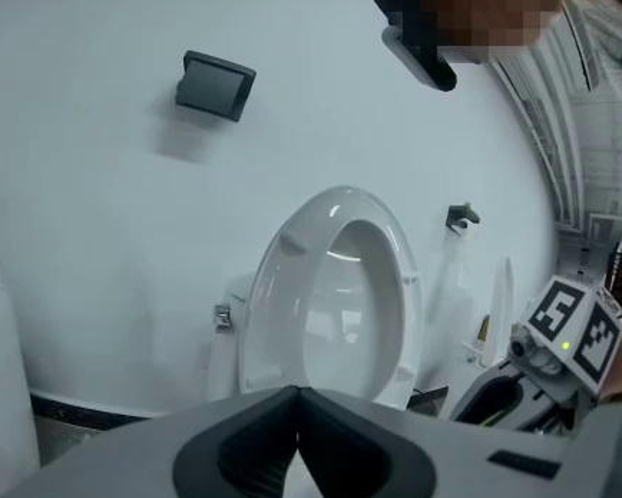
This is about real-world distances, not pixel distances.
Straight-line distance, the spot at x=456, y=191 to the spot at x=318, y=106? About 0.78 m, straight-line.
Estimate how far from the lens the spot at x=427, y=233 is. 0.90 m or so.
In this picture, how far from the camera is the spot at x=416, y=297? Somewhere near 0.42 m.
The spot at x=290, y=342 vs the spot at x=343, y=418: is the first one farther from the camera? yes
